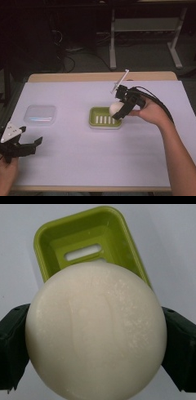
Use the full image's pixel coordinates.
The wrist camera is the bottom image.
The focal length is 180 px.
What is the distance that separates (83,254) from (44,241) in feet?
0.151

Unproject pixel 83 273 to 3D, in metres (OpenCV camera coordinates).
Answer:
(-0.007, -0.013, 0.077)

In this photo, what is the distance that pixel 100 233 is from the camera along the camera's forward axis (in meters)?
0.196

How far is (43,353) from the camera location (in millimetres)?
71

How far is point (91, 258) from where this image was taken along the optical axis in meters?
0.198

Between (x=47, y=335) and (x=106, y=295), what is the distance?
3.0cm

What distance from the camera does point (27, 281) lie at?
7.70 inches

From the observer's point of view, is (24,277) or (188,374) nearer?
(188,374)

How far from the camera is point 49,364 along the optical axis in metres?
0.071

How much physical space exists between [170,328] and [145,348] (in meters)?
0.016

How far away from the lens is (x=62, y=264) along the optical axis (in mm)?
191

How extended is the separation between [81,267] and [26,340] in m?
0.041

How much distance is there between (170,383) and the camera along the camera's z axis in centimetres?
19.5

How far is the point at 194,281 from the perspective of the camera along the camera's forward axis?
0.211m

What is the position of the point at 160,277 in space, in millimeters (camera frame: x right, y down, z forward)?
(68, -27, 208)

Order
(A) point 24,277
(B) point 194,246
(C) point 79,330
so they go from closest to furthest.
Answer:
1. (C) point 79,330
2. (A) point 24,277
3. (B) point 194,246

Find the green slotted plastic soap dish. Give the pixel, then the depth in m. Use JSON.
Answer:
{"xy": [42, 249], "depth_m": 0.170}

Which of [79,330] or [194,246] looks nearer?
[79,330]
